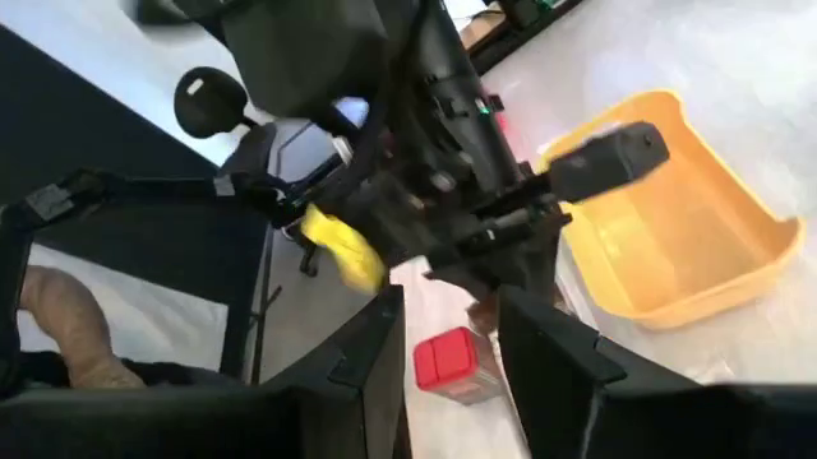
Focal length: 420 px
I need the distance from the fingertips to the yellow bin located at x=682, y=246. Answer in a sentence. From the fingertips, the distance to the yellow bin located at x=682, y=246 comes to 14 in.
